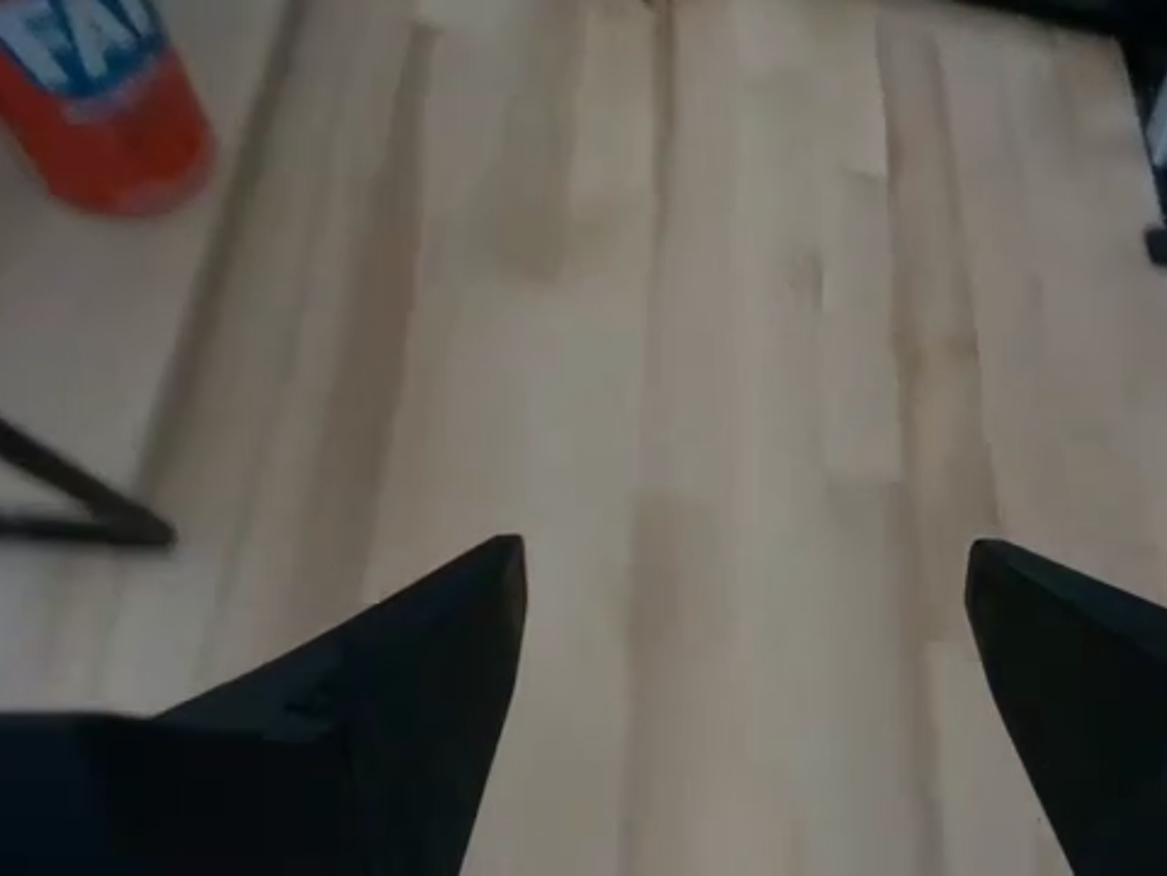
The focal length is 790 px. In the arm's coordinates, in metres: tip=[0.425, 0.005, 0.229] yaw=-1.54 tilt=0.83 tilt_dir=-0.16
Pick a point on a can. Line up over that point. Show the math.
Can: at (61, 64)
Where the gripper would land: (603, 749)
Error right in the image ≈ -0.188 m
Error up in the image ≈ 0.177 m
Image right, in the arm's axes = (cos(yaw), sin(yaw)) = (cos(-1.54), sin(-1.54)) = (0.031, -1.000)
Image up, in the arm's axes = (-sin(yaw), cos(yaw)) = (1.000, 0.031)
Move = error right * image right + error up * image up = -0.188 * (0.031, -1.000) + 0.177 * (1.000, 0.031) = (0.171, 0.193) m
New position = tip + move = (0.425, 0.005) + (0.171, 0.193) = (0.596, 0.198) m
Distance to move = sqrt(0.171^2 + 0.193^2) = 0.258 m
Lined up before moving (within 0.02 m)? 0.258 >= 0.02, so no
